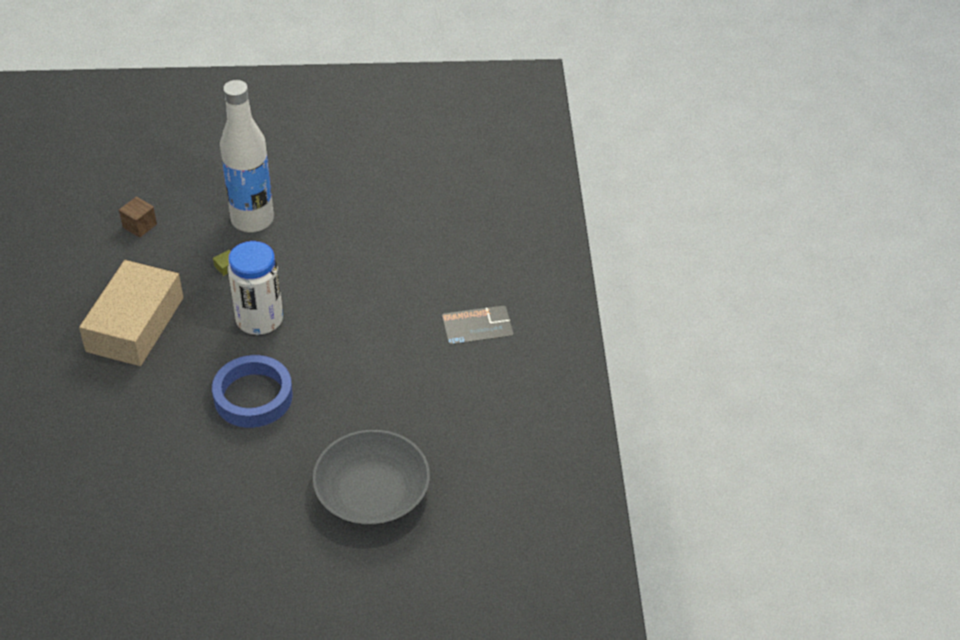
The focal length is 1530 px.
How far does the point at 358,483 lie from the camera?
1830 mm

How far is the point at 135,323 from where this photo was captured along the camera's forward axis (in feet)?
6.367

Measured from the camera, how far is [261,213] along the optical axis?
210.7 cm

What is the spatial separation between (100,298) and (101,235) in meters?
0.175

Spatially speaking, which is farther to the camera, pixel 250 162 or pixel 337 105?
pixel 337 105

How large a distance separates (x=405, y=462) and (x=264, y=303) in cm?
28.9

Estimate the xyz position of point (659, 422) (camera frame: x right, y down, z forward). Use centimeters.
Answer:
(34.9, 19.9, 296.5)

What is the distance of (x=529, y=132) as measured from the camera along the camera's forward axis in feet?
7.471

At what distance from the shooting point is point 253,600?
5.652ft

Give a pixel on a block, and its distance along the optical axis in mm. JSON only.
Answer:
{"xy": [137, 217], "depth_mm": 2092}

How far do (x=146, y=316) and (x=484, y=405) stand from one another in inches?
17.60

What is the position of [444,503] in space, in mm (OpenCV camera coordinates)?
(-42, 219, 1817)

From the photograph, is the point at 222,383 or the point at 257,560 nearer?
the point at 257,560

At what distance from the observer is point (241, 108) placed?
1984 millimetres

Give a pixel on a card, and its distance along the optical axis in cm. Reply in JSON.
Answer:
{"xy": [477, 324], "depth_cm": 201.2}

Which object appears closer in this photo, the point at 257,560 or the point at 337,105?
the point at 257,560

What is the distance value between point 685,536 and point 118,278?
1245 mm

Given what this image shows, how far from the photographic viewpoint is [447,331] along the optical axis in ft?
6.571

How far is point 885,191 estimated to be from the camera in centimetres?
342.4
